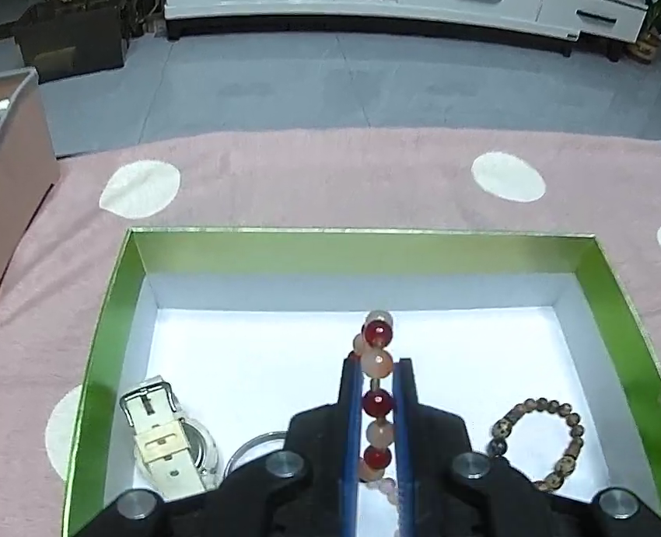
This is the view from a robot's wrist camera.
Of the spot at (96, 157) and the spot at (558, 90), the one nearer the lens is the spot at (96, 157).
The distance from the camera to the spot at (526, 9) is 159 cm.
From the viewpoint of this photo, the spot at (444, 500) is 7 cm away.
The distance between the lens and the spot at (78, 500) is 15 cm.
